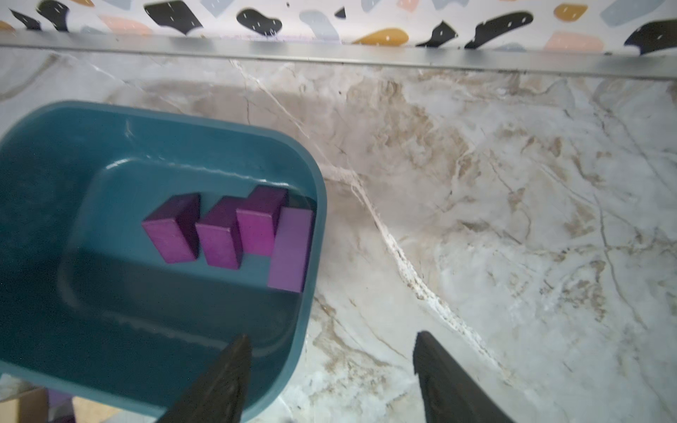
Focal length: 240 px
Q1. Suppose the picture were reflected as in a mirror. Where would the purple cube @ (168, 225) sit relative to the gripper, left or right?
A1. Right.

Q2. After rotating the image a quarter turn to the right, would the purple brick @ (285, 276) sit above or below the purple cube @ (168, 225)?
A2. Below.

